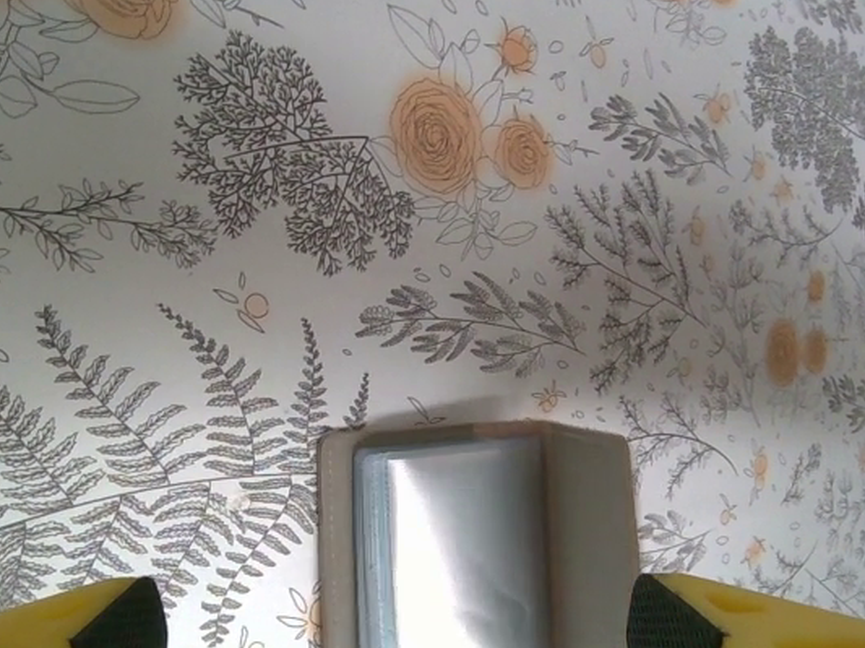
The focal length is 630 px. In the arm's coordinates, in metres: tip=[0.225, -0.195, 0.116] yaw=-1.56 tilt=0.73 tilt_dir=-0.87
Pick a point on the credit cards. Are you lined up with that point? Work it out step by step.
Credit cards: pixel (453, 583)
Where the gripper would land, going straight down: (187, 491)
Gap right in the picture: about 0.087 m
Gap up in the picture: about -0.041 m
Picture right, in the arm's axes = (cos(yaw), sin(yaw)) = (cos(-1.56), sin(-1.56)) = (0.011, -1.000)
Picture up, in the arm's axes = (-sin(yaw), cos(yaw)) = (1.000, 0.011)
Move = gap right * picture right + gap up * picture up = 0.087 * (0.011, -1.000) + (-0.041) * (1.000, 0.011) = (-0.040, -0.087) m
New position = tip + move = (0.225, -0.195) + (-0.040, -0.087) = (0.185, -0.282) m
Distance to move = sqrt((-0.040)^2 + (-0.087)^2) = 0.096 m
Lined up (within 0.02 m)? 0.096 >= 0.02, so no
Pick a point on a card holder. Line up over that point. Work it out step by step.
Card holder: pixel (591, 551)
Where the gripper would land, going straight down: (187, 491)
Gap right in the picture: about 0.125 m
Gap up in the picture: about -0.030 m
Picture right, in the arm's axes = (cos(yaw), sin(yaw)) = (cos(-1.56), sin(-1.56)) = (0.011, -1.000)
Picture up, in the arm's axes = (-sin(yaw), cos(yaw)) = (1.000, 0.011)
Move = gap right * picture right + gap up * picture up = 0.125 * (0.011, -1.000) + (-0.030) * (1.000, 0.011) = (-0.029, -0.125) m
New position = tip + move = (0.225, -0.195) + (-0.029, -0.125) = (0.196, -0.320) m
Distance to move = sqrt((-0.029)^2 + (-0.125)^2) = 0.128 m
Lined up already (within 0.02 m)? 0.128 >= 0.02, so no
